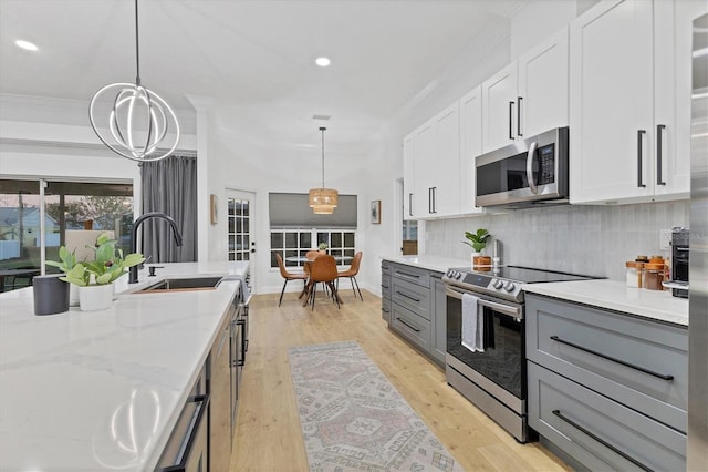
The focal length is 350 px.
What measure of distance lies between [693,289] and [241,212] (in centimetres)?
634

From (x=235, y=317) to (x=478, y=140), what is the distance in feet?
7.53

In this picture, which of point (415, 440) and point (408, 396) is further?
point (408, 396)

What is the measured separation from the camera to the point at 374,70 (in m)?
3.79

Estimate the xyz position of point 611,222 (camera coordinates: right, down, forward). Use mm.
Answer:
(1549, -83, 2092)

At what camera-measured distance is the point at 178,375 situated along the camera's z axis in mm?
756

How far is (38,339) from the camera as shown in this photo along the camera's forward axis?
100 cm

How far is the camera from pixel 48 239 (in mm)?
4711

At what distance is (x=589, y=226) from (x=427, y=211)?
1.67 m

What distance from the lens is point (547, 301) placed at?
1.79 metres

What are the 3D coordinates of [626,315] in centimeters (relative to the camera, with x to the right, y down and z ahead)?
(111, 32, 141)

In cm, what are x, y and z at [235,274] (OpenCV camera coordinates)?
(-92, 29, 267)

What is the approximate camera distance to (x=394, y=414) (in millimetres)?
2271

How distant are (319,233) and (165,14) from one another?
4.66 m

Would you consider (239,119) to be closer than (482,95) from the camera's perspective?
No

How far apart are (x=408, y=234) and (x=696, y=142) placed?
5153mm

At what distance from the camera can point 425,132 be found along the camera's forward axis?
3.76m

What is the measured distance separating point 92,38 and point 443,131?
10.9 ft

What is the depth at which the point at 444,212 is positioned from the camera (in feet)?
11.2

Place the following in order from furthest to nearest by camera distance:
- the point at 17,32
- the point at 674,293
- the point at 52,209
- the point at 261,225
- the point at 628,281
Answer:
the point at 261,225 → the point at 52,209 → the point at 17,32 → the point at 628,281 → the point at 674,293

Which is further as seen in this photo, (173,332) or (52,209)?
(52,209)

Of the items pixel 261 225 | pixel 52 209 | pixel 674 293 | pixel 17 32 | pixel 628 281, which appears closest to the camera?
pixel 674 293

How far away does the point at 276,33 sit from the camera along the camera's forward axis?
10.1 ft
